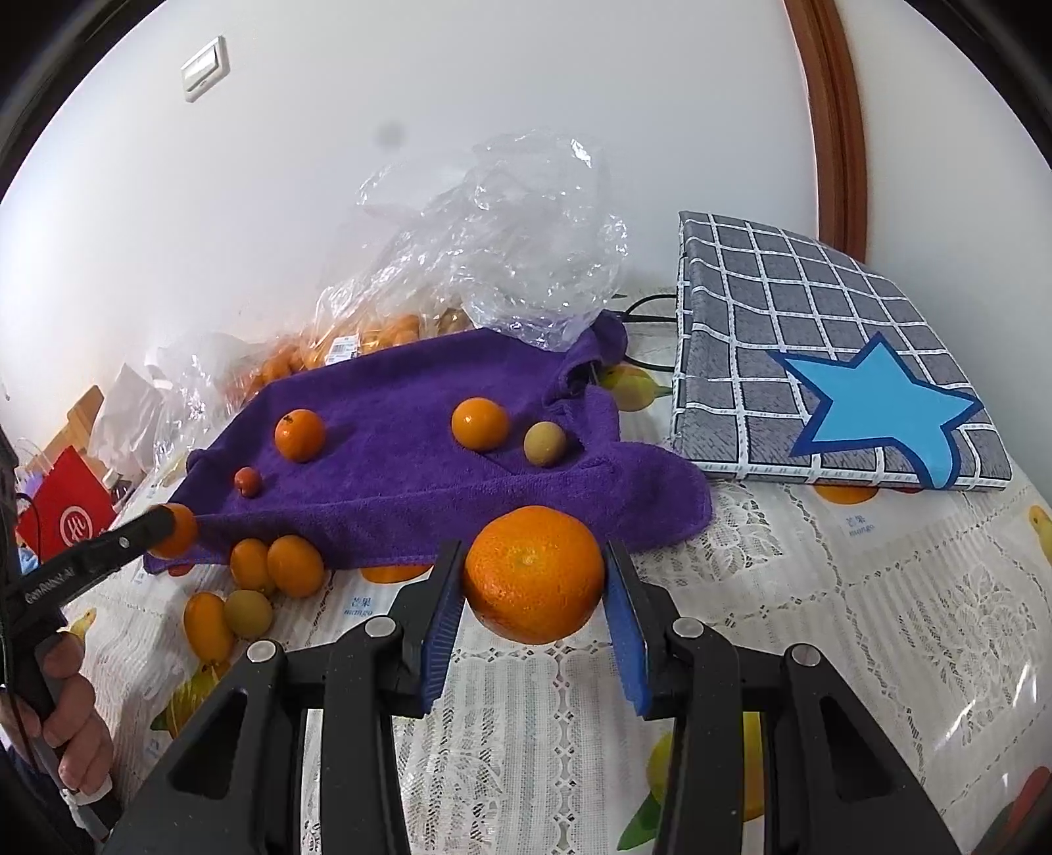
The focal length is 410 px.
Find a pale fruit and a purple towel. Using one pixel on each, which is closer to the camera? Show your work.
Pale fruit: at (545, 444), depth ~ 21.7 cm
Purple towel: at (408, 474), depth ~ 24.3 cm
Compare the depths: 21.7 < 24.3
Answer: pale fruit
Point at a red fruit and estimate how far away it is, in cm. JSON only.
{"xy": [248, 481], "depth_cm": 25.2}
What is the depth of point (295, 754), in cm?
4.9
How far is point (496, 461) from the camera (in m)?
0.235
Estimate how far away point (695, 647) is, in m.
0.068
